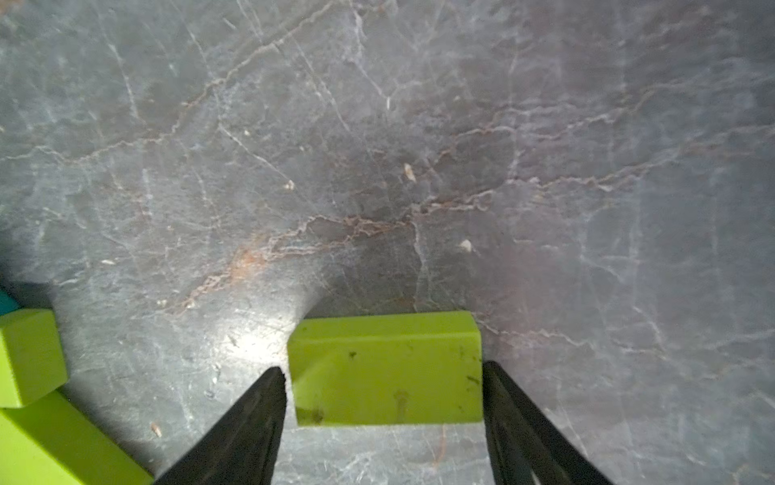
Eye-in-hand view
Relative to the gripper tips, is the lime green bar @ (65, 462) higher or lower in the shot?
The lime green bar @ (65, 462) is lower in the shot.
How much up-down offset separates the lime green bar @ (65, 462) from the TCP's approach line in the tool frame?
3cm down in the tool frame.
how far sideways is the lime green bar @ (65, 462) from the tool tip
For the lime green bar @ (65, 462): 12cm to the left.
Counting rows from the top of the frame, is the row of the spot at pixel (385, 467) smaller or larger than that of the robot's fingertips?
The row number is larger for the spot at pixel (385, 467).
